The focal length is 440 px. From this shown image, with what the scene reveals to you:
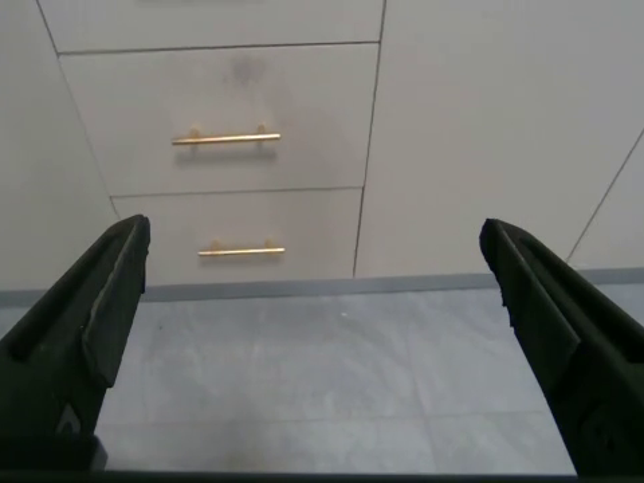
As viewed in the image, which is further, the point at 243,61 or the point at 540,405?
the point at 540,405

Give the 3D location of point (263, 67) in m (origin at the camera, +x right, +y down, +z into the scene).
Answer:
(-0.076, -0.225, 0.560)

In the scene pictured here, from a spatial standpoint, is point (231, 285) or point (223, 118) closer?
point (223, 118)

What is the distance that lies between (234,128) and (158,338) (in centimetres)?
45.6

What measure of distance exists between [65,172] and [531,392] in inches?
34.47

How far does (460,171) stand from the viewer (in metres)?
0.714

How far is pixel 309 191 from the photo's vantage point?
2.349 feet

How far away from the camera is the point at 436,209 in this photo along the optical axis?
772 millimetres

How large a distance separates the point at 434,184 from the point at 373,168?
109mm

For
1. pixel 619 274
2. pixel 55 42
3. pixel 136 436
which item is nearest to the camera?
pixel 55 42

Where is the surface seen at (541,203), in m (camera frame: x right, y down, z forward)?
(0.375, -0.066, 0.784)

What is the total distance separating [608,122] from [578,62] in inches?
5.09

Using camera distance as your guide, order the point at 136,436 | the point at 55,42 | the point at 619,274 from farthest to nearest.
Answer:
the point at 619,274, the point at 136,436, the point at 55,42

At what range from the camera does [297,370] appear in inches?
31.76

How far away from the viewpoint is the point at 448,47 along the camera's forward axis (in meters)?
0.564

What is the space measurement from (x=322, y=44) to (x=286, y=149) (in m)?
0.161

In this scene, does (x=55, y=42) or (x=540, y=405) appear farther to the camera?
(x=540, y=405)

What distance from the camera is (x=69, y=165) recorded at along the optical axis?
2.097 feet

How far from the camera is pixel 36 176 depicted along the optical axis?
648mm

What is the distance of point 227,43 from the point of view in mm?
534

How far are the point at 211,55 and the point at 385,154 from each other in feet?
0.953

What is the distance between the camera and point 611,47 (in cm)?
58.8

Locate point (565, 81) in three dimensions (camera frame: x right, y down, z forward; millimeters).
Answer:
(327, -217, 616)
